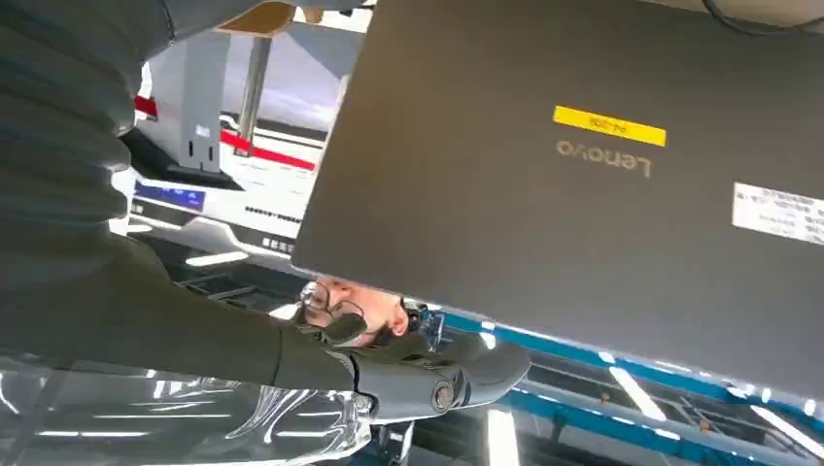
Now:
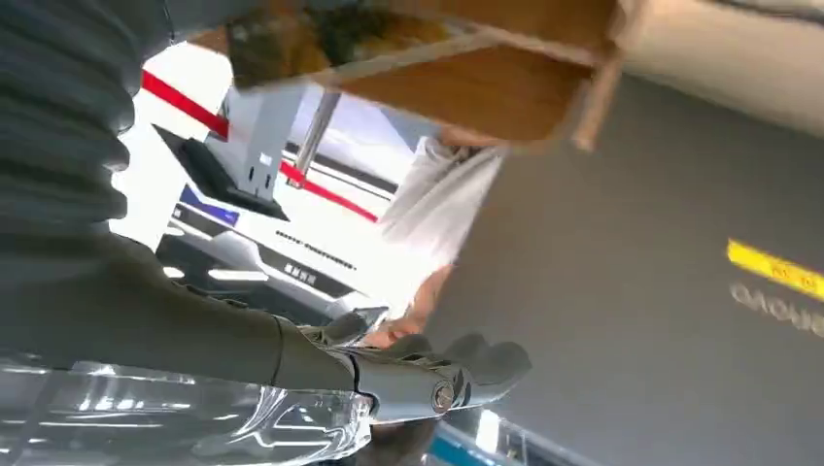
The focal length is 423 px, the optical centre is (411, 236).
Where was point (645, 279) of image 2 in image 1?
[485, 150]
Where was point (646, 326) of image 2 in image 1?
[488, 189]
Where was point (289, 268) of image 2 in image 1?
[266, 242]
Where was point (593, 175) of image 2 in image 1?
[435, 69]
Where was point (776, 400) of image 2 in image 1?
[594, 227]
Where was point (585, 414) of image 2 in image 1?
[442, 268]
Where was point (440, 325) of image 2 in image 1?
[315, 222]
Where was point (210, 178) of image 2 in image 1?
[148, 160]
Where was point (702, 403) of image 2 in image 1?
[535, 241]
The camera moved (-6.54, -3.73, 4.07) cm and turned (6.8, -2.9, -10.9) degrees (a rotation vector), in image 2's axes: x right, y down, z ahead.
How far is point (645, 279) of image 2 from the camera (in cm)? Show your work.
Match in image 1: (485, 150)
Lens distortion: small
Without the rotation = (485, 150) rotated by (-6.8, 2.9, 10.9) degrees = (516, 218)
Parallax in x = 516 - 645 = -129 px
Pixels from centre = 516 - 411 = 105 px
Depth = (focal length · move right - pixels from centre · move ahead) / parallax = (423 · (-6.54) - 105 · 4.07) / (-129) = (-2766.42 - 427.35) / (-129) = -3193.77 / (-129) = 24.8 cm
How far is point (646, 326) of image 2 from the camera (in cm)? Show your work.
Match in image 1: (488, 189)
Lens distortion: small
Without the rotation = (488, 189) rotated by (-6.8, 2.9, 10.9) degrees = (513, 256)
Parallax in x = 513 - 646 = -133 px
Pixels from centre = 513 - 411 = 102 px
Depth = (focal length · move right - pixels from centre · move ahead) / parallax = (423 · (-6.54) - 102 · 4.07) / (-133) = (-2766.42 - 415.14) / (-133) = -3181.56 / (-133) = 23.9 cm
